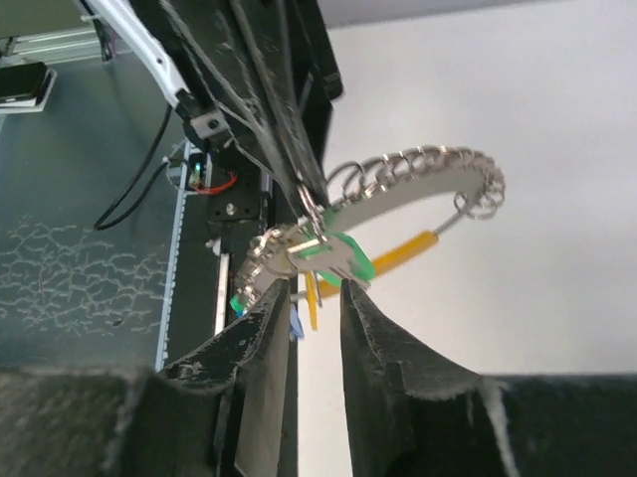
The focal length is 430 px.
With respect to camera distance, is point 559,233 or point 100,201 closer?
point 559,233

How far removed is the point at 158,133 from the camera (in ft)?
2.089

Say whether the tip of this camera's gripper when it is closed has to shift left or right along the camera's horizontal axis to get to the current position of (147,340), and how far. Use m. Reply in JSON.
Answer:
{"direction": "left", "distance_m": 0.204}

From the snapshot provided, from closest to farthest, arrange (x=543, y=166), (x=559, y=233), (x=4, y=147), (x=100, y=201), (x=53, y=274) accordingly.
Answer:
(x=559, y=233) → (x=543, y=166) → (x=53, y=274) → (x=100, y=201) → (x=4, y=147)

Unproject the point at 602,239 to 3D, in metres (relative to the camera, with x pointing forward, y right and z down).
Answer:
(0.489, 0.328, 0.002)

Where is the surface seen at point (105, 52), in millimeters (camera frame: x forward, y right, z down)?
(735, -369, -322)

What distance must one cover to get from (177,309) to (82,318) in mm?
128

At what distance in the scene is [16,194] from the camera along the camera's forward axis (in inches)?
25.33

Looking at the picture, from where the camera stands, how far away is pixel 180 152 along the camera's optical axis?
62.9cm

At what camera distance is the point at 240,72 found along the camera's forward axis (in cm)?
16.2

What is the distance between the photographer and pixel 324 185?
0.529 ft

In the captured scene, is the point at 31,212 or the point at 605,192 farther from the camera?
the point at 31,212

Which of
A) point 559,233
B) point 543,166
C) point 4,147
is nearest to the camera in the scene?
point 559,233

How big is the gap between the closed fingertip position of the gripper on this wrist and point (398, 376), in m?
0.080

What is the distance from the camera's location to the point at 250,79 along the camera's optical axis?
0.529 feet

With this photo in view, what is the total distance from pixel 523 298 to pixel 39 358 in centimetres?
58.2

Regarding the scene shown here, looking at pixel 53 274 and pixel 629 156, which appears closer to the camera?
pixel 629 156

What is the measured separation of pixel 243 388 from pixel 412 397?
0.030 meters

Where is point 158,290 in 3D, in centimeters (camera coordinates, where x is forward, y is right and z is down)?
(54.0, -20.2, 6.6)

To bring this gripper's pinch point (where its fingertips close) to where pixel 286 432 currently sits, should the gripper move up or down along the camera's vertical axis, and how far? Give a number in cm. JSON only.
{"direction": "down", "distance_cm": 19.1}

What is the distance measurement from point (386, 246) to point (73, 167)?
0.488 meters

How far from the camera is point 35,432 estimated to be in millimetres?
31

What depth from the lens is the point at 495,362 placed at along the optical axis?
452mm

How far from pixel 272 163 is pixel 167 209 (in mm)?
469

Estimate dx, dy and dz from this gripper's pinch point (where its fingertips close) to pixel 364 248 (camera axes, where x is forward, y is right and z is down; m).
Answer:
(0.378, 0.058, -0.004)

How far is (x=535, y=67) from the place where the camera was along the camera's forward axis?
0.606 meters

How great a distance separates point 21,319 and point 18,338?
2.5cm
